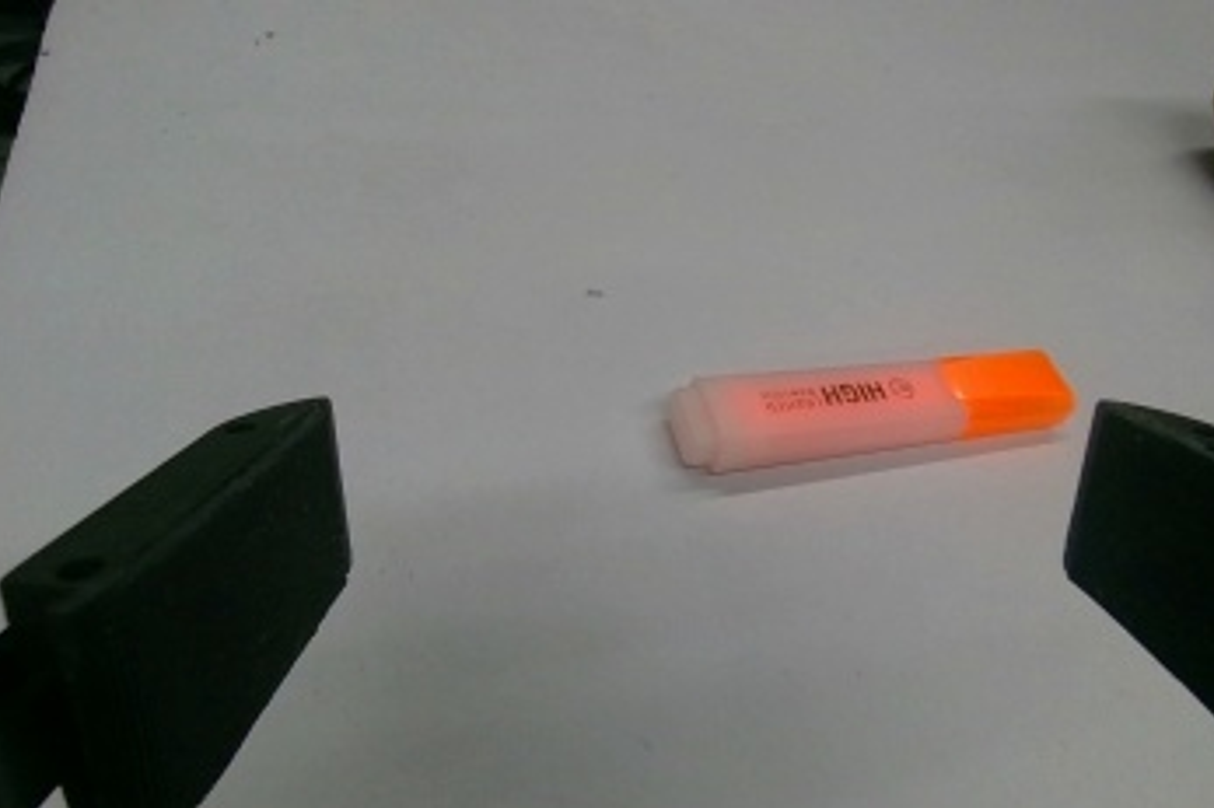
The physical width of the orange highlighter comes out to 0.024 m.
